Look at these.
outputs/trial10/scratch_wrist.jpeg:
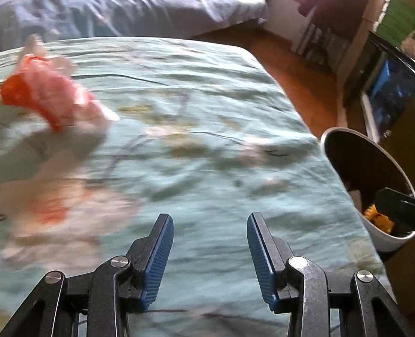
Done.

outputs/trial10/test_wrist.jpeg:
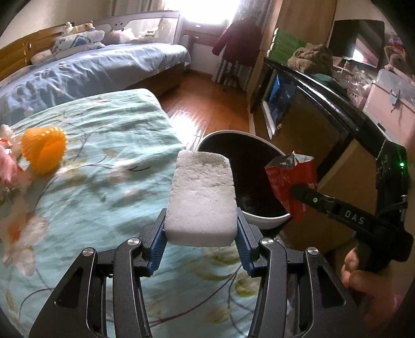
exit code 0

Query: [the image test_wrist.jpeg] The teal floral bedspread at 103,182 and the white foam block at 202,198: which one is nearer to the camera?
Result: white foam block
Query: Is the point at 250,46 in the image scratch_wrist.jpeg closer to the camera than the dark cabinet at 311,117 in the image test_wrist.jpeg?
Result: no
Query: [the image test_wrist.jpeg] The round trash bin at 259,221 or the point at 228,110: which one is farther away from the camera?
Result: point at 228,110
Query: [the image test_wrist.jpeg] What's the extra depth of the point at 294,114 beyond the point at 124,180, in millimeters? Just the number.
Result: 311
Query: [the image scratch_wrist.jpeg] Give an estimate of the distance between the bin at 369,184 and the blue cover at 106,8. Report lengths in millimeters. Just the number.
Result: 696
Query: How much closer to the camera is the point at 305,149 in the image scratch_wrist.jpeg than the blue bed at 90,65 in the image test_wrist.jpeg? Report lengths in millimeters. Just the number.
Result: 226
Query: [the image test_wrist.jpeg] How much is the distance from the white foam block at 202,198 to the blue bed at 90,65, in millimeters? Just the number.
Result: 745
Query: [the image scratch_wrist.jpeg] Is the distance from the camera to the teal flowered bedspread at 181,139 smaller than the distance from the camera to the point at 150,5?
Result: yes
